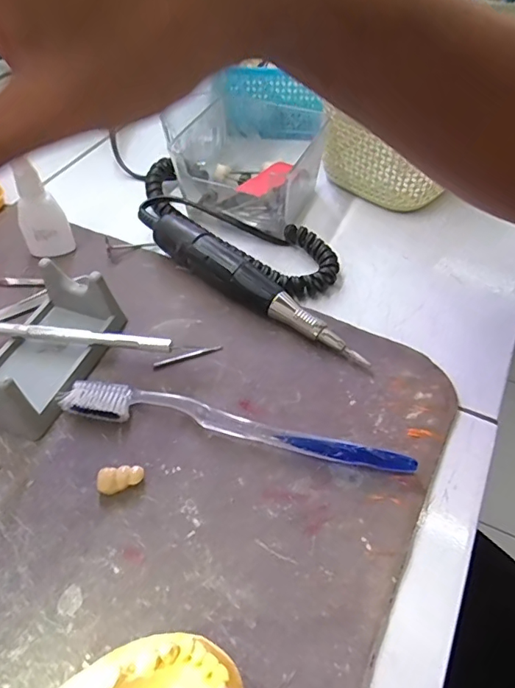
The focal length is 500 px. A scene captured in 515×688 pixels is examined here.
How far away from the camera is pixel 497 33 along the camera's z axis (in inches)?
7.36

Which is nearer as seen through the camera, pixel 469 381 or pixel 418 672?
pixel 418 672

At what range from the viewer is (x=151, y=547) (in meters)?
0.232

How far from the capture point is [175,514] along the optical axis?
24.3 cm

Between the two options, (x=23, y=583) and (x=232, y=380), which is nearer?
(x=23, y=583)

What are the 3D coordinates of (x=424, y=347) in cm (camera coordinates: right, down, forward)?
(10.4, 0.2, 31.0)

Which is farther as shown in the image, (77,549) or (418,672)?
(77,549)

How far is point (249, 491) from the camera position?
0.817ft

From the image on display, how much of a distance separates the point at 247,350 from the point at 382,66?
6.81 inches

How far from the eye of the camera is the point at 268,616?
0.213 meters

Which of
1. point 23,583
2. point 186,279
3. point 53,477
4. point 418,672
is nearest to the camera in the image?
point 418,672

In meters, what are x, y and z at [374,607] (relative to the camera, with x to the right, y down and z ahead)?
(0.051, 0.114, 0.215)

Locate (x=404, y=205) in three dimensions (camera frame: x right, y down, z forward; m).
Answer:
(0.115, -0.108, 0.389)

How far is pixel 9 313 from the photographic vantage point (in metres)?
0.328

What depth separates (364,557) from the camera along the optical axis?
22.8 centimetres

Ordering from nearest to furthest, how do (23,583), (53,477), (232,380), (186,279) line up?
1. (23,583)
2. (53,477)
3. (232,380)
4. (186,279)

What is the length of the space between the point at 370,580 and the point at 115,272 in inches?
10.16

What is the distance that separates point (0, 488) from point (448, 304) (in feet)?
0.958

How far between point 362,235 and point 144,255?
16.6 centimetres

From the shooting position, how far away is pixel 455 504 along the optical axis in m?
0.247

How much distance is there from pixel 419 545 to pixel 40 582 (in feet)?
0.572

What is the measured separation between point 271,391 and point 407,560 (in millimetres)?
112

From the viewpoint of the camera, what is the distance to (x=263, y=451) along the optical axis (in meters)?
0.264
